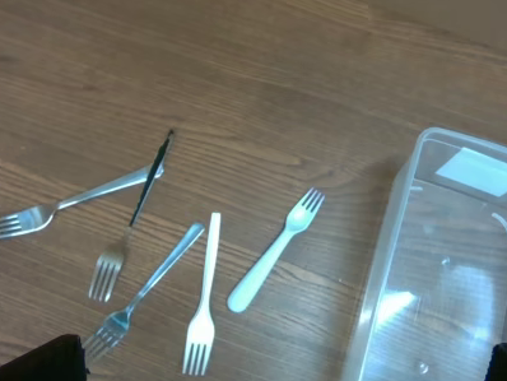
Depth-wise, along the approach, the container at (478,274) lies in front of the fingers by 32.2 cm.
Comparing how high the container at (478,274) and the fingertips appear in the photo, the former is higher.
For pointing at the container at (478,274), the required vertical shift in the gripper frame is down.
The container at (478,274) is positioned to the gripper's right.
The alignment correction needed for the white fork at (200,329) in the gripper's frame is 8.9 cm to the left and 22.4 cm down.
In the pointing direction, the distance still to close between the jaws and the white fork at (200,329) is 25.6 cm.
